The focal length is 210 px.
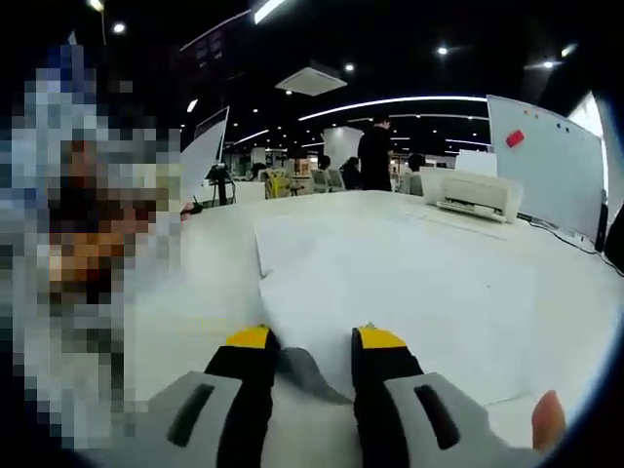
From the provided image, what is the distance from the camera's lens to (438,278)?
0.18 meters

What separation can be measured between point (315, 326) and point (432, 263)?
0.18 meters

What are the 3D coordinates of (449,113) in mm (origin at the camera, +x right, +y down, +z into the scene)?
(3404, -3058, 3554)

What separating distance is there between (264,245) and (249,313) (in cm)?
13.1

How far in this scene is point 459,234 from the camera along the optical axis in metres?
0.33

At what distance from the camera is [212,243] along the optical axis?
0.938 ft

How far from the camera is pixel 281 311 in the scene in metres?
0.12

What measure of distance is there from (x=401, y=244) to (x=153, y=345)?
308 millimetres

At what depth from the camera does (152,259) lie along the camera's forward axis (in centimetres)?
21.9

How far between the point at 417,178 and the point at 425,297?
90.44 inches

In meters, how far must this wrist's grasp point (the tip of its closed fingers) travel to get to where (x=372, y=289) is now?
0.06

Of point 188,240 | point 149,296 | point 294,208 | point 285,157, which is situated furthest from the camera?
point 285,157

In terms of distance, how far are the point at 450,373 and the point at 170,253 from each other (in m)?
0.34

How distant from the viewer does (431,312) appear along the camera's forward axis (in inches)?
5.25

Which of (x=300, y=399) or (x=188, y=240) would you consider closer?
(x=300, y=399)

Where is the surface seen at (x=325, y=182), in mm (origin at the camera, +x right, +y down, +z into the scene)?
(221, -956, 3552)

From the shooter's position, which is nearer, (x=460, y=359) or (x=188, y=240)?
(x=460, y=359)

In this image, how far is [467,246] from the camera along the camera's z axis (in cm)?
26.9

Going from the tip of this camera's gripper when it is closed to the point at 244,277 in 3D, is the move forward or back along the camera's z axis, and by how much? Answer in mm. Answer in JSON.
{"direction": "forward", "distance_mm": 66}

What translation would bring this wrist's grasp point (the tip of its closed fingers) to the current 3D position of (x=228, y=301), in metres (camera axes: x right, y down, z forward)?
(-0.080, -0.002, 0.026)

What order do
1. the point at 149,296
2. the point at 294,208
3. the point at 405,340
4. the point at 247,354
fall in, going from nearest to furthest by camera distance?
the point at 247,354 < the point at 405,340 < the point at 149,296 < the point at 294,208

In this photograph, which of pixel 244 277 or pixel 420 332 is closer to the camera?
pixel 420 332

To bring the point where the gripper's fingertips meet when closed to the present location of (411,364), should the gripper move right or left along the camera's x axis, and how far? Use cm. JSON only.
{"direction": "right", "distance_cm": 2.9}

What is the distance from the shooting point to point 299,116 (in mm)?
4769

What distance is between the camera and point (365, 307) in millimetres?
141

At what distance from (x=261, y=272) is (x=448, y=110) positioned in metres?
5.59

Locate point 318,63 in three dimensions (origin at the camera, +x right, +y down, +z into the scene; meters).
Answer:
(0.087, -2.664, 2.331)
